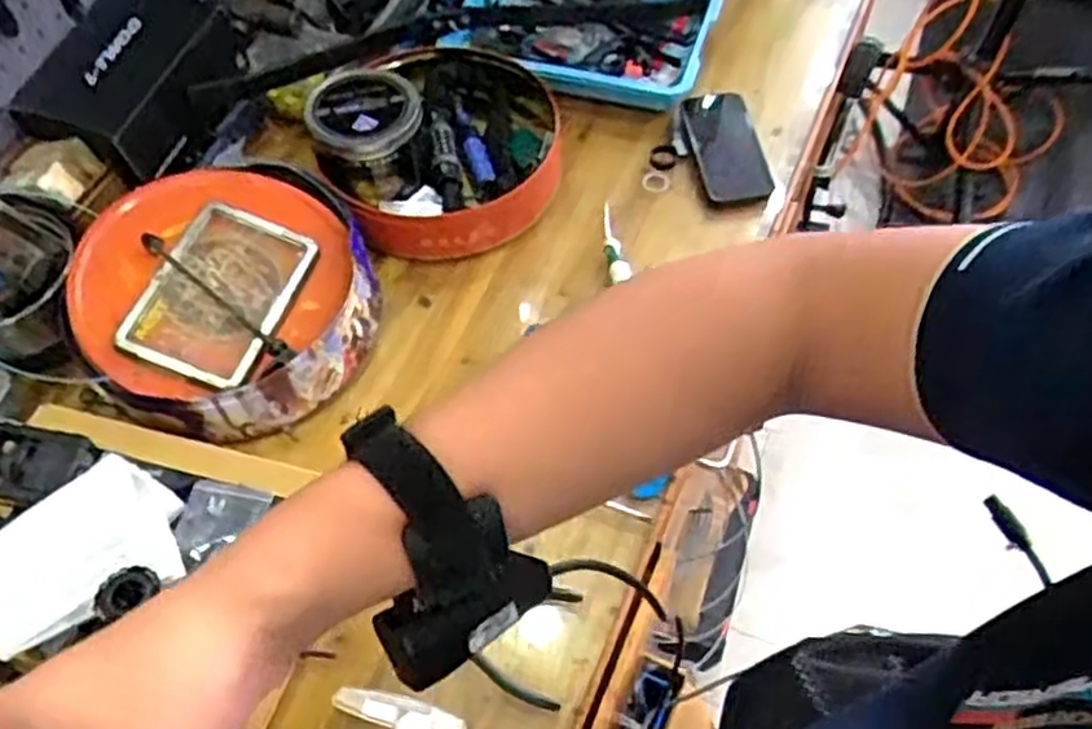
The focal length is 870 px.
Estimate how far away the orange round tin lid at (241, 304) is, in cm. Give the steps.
Edges: (63, 302), (380, 302)
Physical size ≈ 31.4 cm
Apparent size = 380 - 63 = 317 px
Distance from the camera = focal length × physical size / apparent size = 870 × 31.4 / 317 = 86.2 cm
